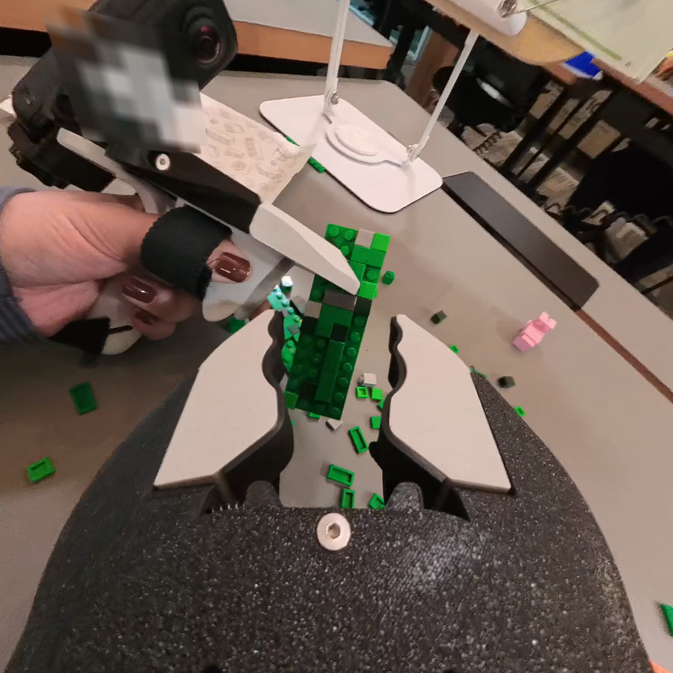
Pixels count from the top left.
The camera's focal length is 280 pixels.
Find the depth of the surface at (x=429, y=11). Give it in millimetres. 1367 mm from the camera.
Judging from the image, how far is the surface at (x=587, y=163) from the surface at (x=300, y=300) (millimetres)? The distance is about 4113 mm.
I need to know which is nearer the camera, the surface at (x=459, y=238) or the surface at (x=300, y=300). The surface at (x=300, y=300) is closer to the camera.
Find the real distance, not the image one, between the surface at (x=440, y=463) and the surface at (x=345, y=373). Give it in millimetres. Straight line: 84 mm.
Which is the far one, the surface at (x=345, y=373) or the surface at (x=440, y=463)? Probably the surface at (x=345, y=373).
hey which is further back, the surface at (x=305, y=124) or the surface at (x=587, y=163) the surface at (x=587, y=163)
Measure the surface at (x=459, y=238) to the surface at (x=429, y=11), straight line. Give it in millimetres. They're about 1803 mm apart.
